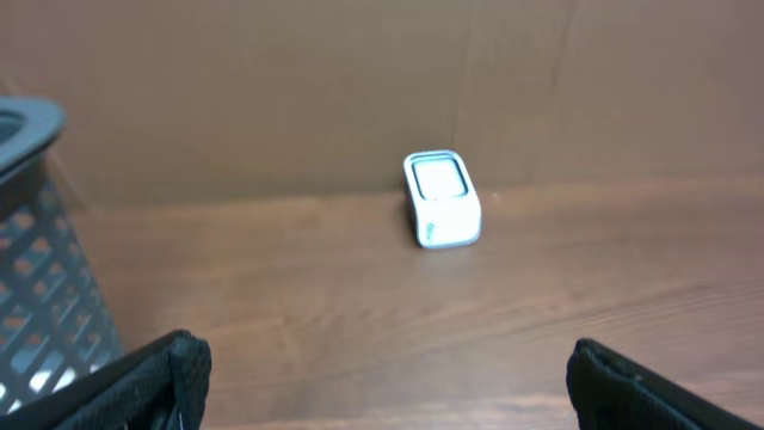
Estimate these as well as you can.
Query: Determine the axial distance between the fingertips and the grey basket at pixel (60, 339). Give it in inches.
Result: 5.0 inches or so.
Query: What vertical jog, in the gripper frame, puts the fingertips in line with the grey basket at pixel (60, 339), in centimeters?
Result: Move 11.9 centimeters down.
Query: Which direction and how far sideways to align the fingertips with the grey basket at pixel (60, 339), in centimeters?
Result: Estimate: 22.0 centimeters left.
